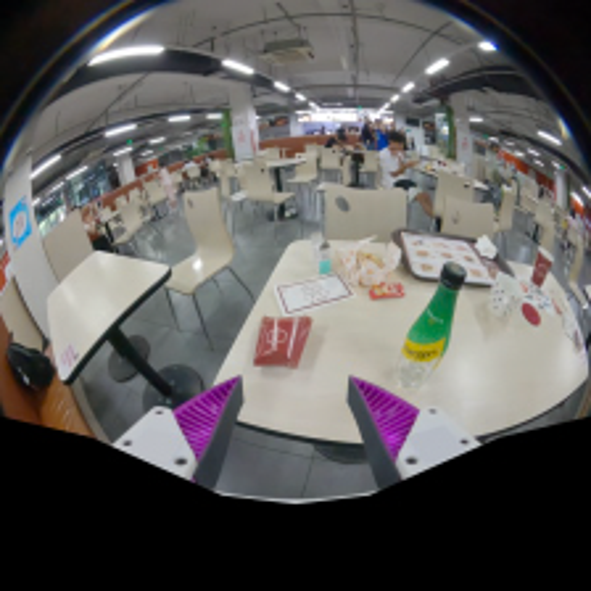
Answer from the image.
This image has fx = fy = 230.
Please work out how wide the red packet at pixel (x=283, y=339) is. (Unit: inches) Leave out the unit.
3.4
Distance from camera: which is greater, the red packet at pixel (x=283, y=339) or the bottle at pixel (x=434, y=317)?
red packet
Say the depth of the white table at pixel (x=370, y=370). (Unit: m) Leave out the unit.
0.350
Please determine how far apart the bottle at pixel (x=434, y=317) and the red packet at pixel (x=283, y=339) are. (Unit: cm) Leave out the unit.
23.8
